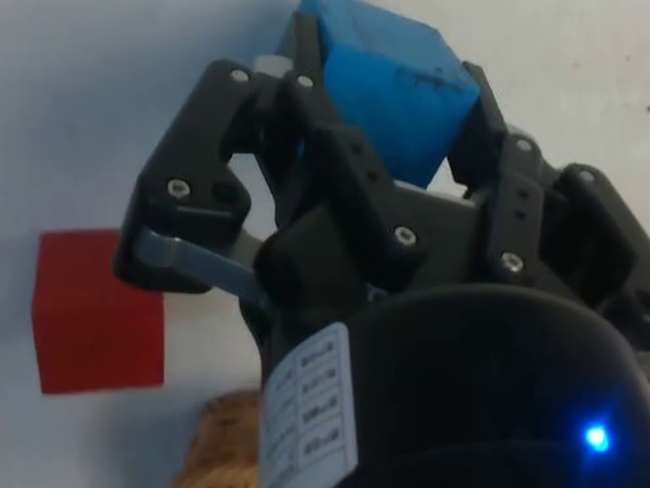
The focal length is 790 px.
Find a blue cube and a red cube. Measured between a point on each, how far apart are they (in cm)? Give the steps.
Blue cube: at (388, 93), depth ≈ 21.2 cm
Red cube: at (97, 308), depth ≈ 30.4 cm
Difference across the image ≈ 12.2 cm
Depth difference = 30.4 − 21.2 = 9.2 cm
Total distance = √(difference across the image² + depth difference²) = √(12.2² + 9.2²) = 15.3 cm
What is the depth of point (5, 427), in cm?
39.7
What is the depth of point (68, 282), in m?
0.314
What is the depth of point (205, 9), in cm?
29.5
